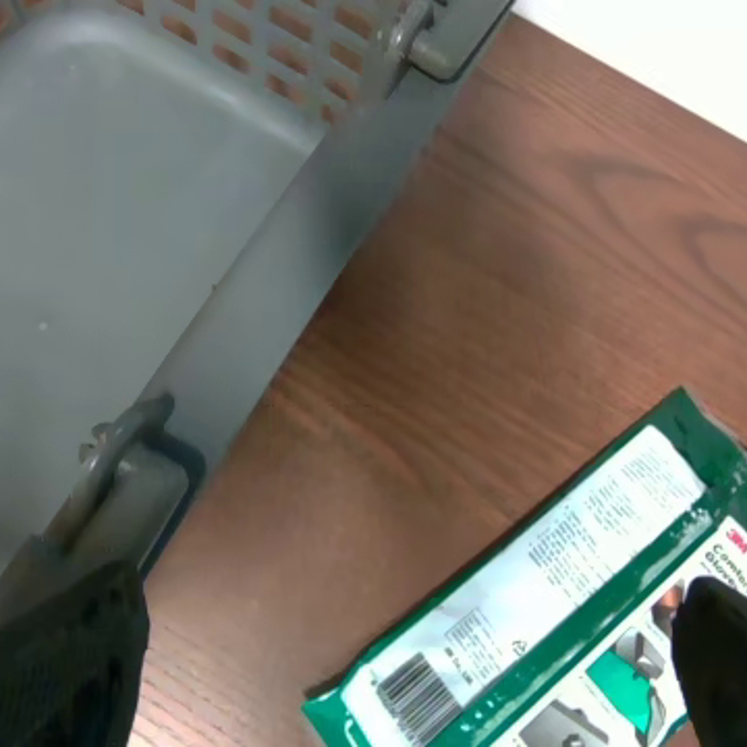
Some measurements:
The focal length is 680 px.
Input: Given the gripper's current pointing direction, how far ahead of the fingertips is the green packet?
Output: 0.182 m
Input: Determine the lateral and vertical displacement of the end effector required to align it with the green packet in the gripper's own frame.
Output: 0.067 m to the right, then 0.221 m down
